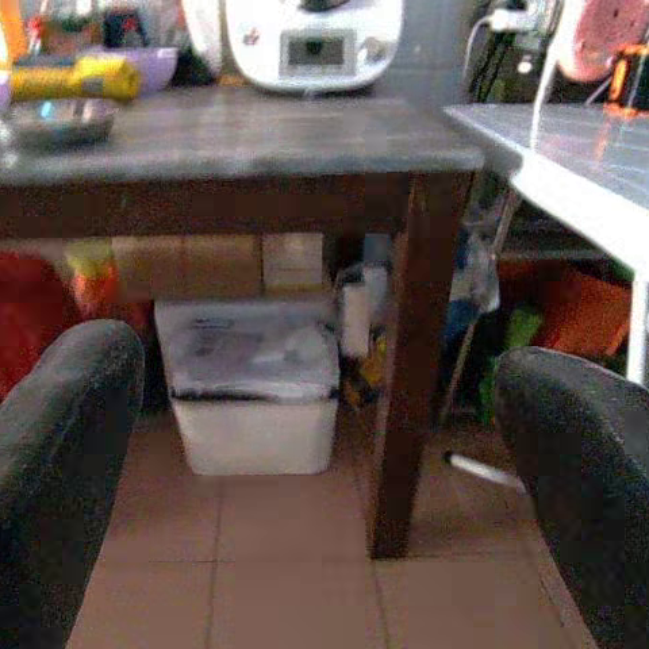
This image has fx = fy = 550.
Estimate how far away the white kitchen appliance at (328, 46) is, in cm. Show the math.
True span ≈ 26.4 cm
Edges: (231, 46), (396, 46)
Span in the image = 396 - 231 = 165 px
Depth = focal length * true span / span in the image = 550 * 26.4 / 165 = 88.0 cm
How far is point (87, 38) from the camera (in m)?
0.992
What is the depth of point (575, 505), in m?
0.077
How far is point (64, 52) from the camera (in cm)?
97.8
